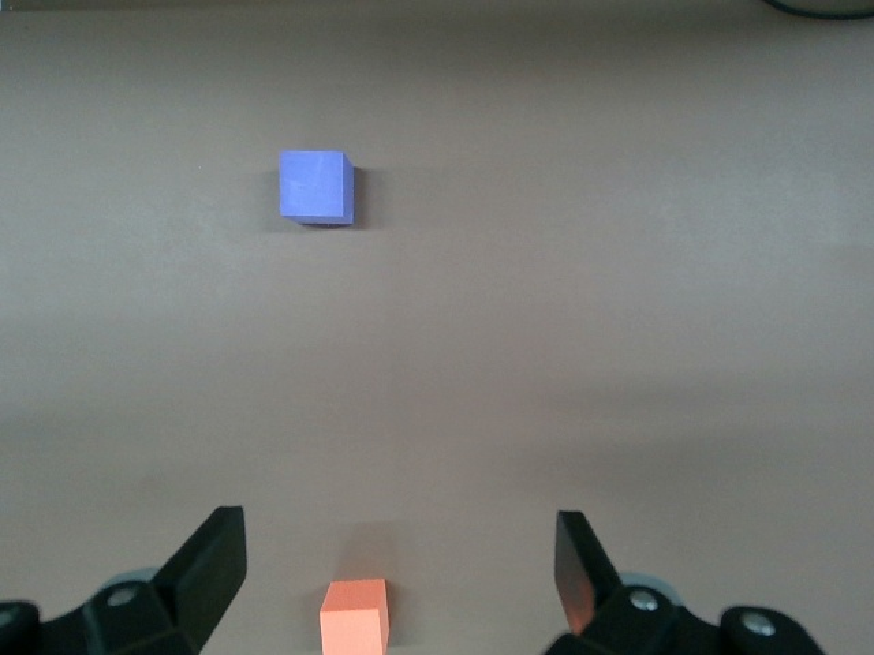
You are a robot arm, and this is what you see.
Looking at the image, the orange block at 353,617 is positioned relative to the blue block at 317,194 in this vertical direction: down.
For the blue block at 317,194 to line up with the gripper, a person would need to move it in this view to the right.
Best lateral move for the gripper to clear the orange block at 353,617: right.
